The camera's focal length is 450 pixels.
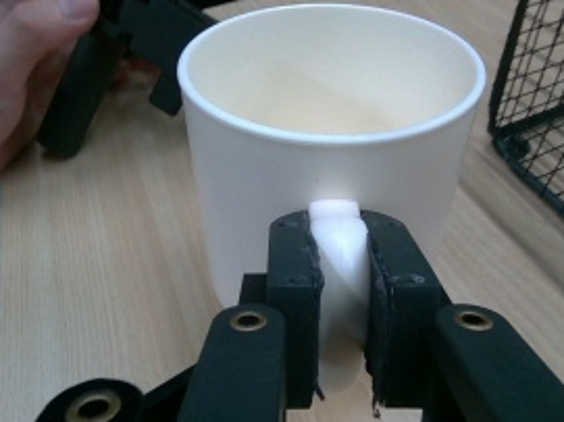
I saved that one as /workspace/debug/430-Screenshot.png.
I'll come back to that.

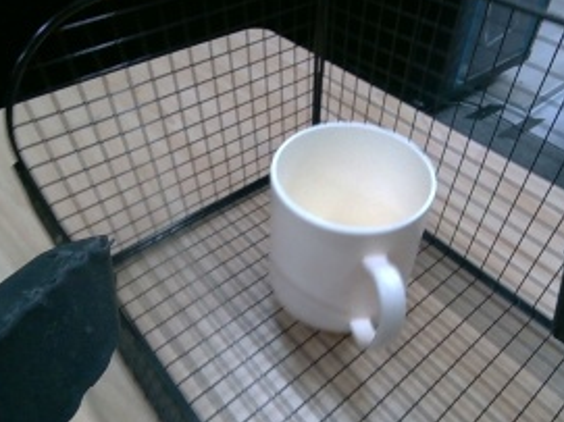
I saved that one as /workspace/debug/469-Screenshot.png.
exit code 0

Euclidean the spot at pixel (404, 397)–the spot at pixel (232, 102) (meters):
0.316
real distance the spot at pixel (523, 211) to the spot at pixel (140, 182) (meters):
0.295
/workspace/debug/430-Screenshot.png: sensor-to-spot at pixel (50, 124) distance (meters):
0.265
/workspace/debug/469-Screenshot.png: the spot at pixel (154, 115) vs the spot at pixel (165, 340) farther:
spot at pixel (154, 115)
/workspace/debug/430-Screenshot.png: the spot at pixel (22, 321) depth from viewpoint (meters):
0.208
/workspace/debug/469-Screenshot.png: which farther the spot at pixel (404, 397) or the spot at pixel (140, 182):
spot at pixel (140, 182)
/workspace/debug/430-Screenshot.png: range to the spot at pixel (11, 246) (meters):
0.238
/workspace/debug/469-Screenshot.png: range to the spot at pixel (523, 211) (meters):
0.331
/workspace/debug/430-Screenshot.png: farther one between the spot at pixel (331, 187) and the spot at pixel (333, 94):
spot at pixel (333, 94)
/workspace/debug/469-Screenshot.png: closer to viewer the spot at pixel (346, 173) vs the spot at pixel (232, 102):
spot at pixel (346, 173)
